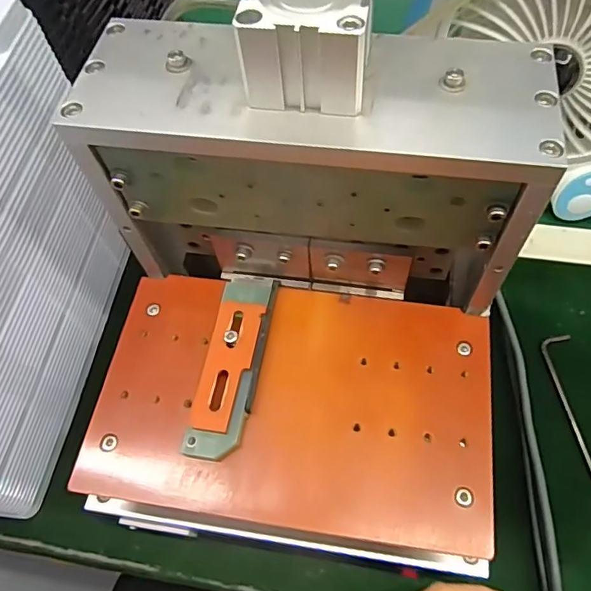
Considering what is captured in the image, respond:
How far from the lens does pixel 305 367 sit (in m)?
0.308

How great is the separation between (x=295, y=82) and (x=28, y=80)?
0.697 ft

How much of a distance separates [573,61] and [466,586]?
36.4 centimetres

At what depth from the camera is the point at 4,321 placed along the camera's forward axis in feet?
1.095

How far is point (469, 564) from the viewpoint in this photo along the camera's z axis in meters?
0.303

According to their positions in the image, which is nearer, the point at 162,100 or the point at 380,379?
the point at 162,100

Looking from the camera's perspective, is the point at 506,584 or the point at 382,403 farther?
the point at 506,584

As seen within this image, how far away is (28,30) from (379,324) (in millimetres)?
293

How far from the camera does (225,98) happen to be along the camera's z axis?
23.3 cm

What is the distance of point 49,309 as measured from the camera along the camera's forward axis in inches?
14.80

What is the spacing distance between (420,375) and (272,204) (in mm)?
136

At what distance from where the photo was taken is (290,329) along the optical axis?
12.59 inches

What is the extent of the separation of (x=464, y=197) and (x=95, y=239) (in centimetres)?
31.3

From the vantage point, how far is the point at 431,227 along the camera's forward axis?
10.27 inches

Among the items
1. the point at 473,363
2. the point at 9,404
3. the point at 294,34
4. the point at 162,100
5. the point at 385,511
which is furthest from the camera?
the point at 9,404

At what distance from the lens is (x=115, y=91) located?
24.2cm

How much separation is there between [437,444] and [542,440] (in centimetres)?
13.5

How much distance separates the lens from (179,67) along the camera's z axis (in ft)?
0.800

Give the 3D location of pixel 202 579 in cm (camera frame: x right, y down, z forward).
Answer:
(-6.4, 19.5, 36.2)

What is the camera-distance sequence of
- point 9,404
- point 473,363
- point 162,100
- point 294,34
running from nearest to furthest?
point 294,34 < point 162,100 < point 473,363 < point 9,404

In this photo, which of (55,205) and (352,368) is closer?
(352,368)

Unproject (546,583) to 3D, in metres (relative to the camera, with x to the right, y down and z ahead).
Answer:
(0.162, 0.185, 0.330)

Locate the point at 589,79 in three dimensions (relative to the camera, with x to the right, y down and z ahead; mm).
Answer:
(225, -165, 375)
